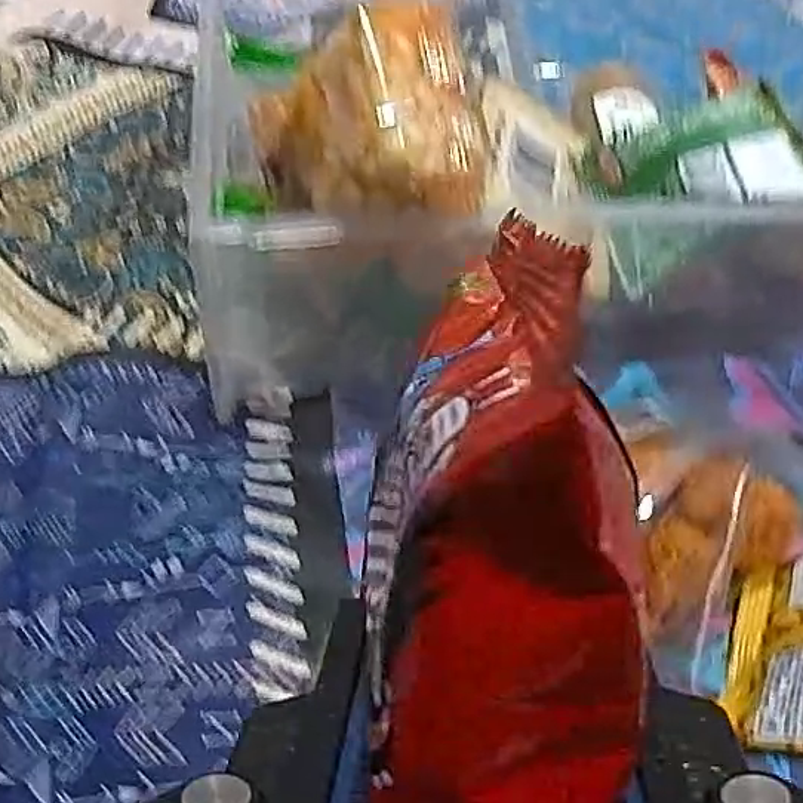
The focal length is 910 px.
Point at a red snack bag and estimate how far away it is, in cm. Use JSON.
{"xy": [501, 550], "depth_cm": 8.1}
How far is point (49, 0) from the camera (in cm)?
38.8
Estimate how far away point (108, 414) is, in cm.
25.6
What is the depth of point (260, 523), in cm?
23.1
